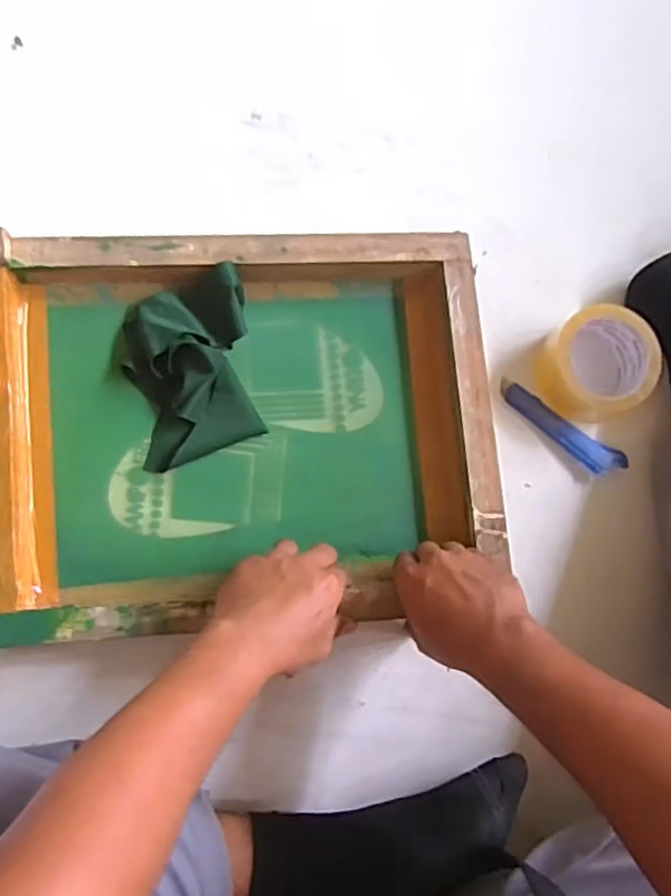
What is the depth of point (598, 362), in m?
0.61
